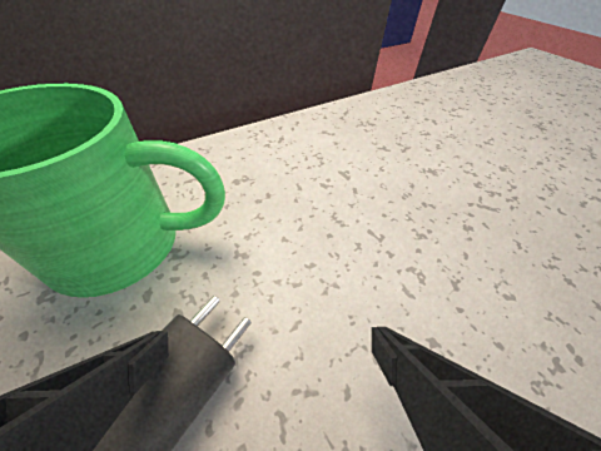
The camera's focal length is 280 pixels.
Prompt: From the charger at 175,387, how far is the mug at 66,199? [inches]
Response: 3.1 inches

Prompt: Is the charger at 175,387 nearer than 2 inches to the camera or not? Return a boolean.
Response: False

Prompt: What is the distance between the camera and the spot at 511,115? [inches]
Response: 11.5 inches

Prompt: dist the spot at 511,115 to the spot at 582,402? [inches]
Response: 10.9 inches

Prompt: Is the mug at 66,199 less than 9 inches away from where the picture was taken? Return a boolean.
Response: True

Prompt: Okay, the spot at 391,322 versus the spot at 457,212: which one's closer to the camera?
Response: The spot at 391,322

